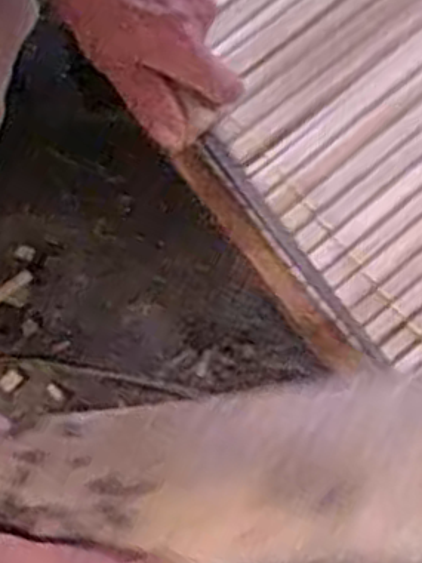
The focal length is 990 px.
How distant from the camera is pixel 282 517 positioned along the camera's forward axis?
0.431 m

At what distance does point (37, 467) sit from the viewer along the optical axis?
474mm

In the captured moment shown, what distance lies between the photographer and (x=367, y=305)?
551 mm

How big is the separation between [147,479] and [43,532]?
55mm

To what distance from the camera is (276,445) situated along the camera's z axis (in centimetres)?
43.5

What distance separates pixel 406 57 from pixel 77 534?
326mm

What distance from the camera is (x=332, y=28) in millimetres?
584

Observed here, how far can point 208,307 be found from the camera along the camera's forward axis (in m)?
0.602

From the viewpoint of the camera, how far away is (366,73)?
579mm

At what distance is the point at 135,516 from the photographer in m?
0.452

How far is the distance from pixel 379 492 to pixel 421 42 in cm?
28.9

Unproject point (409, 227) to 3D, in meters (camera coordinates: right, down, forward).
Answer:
(0.113, -0.031, 0.564)

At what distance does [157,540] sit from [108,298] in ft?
0.617

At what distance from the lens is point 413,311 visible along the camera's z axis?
55.1 centimetres

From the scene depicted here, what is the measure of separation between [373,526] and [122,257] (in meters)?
0.251

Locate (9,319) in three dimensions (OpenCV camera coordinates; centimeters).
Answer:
(-12.0, 2.2, 59.8)

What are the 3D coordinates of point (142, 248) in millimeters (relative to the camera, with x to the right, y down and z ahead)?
(-42, -21, 610)

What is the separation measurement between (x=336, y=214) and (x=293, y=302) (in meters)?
0.056
